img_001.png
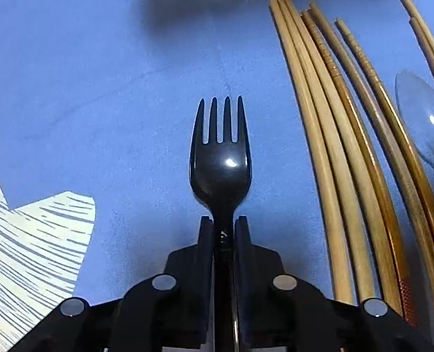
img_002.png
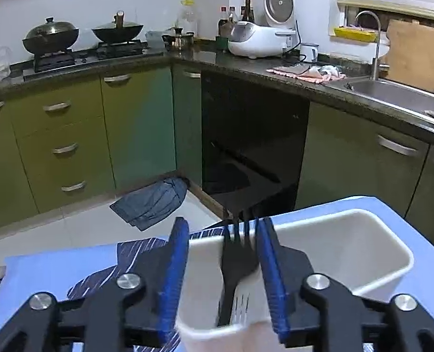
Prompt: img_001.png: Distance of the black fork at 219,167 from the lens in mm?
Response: 128

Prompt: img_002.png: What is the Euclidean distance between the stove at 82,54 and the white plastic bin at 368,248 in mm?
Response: 1719

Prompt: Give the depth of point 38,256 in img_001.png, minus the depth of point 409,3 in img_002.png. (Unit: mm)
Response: -777

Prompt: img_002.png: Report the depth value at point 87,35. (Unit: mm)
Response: 1585

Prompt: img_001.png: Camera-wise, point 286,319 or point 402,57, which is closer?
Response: point 286,319

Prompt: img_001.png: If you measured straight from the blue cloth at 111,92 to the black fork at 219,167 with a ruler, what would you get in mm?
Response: 79

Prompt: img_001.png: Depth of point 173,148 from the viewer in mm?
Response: 142

